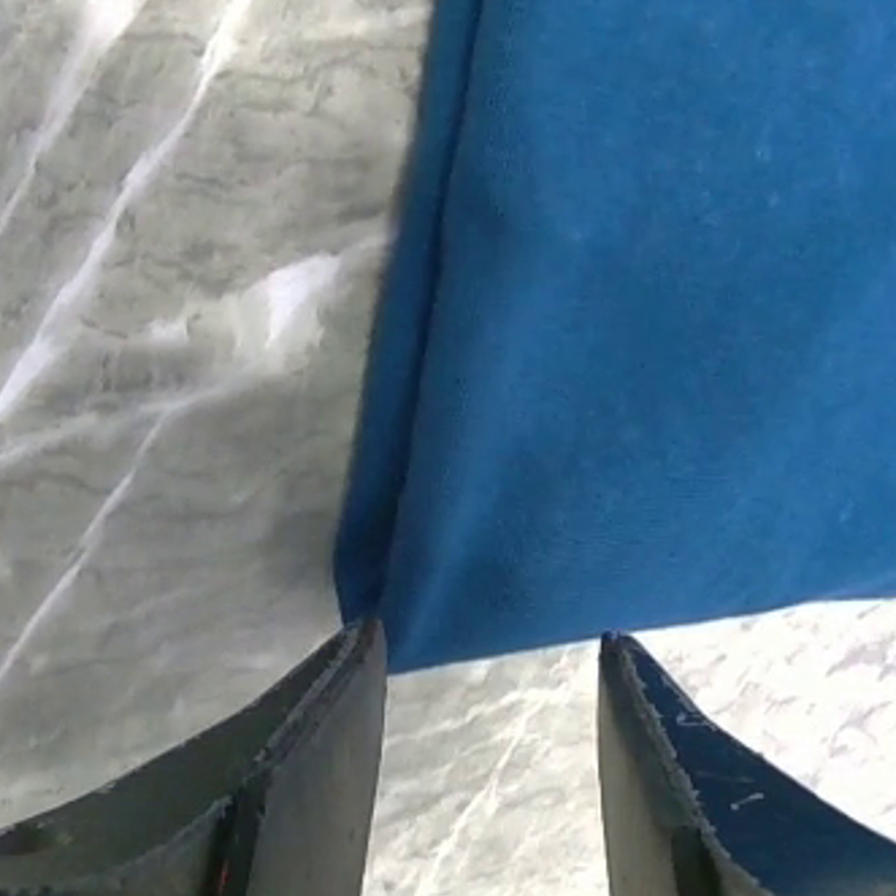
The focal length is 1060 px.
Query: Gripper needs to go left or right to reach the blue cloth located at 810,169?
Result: From what I can see, right.
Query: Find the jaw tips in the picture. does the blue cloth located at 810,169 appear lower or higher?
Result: In the picture, the blue cloth located at 810,169 appears higher than the jaw tips.
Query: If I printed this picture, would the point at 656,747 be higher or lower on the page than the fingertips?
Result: In the picture, the point at 656,747 appears lower than the fingertips.
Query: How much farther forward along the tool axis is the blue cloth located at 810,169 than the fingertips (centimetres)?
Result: Close to 9.0cm.
